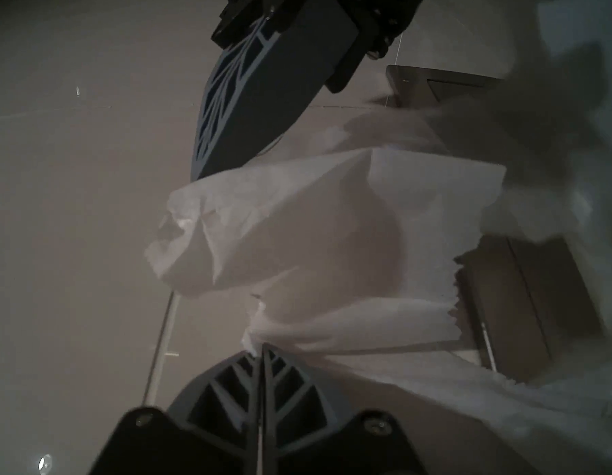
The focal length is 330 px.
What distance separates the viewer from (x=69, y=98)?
233mm

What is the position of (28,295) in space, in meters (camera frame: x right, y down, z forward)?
(-0.120, 0.024, 0.120)

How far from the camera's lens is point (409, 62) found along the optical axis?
0.287 metres

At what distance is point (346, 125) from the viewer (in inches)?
8.56

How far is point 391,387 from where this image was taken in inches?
4.37

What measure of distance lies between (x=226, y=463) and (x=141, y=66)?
315mm

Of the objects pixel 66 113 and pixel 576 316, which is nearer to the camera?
pixel 576 316

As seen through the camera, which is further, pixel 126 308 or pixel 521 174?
pixel 521 174

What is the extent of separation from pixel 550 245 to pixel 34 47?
0.520 meters

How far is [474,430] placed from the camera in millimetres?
103

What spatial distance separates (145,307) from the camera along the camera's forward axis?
12.3 cm

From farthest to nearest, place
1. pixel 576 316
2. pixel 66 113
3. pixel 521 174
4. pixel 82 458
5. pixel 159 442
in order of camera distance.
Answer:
pixel 66 113, pixel 521 174, pixel 576 316, pixel 82 458, pixel 159 442

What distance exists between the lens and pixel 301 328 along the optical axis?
12.1 centimetres

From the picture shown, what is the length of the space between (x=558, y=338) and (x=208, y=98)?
17.2 centimetres

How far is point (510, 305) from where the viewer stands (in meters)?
0.131

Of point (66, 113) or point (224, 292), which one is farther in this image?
point (66, 113)

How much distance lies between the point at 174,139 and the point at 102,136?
0.051 meters

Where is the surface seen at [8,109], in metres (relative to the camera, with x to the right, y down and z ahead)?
(-0.245, -0.113, 0.225)

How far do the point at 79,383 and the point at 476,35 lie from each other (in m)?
0.476

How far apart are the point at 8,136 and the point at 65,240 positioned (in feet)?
0.456

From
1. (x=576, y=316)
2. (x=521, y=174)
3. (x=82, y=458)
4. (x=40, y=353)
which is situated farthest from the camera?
(x=521, y=174)

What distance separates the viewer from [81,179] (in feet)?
0.560

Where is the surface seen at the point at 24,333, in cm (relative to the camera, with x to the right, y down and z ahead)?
(-11.3, 3.8, 10.9)
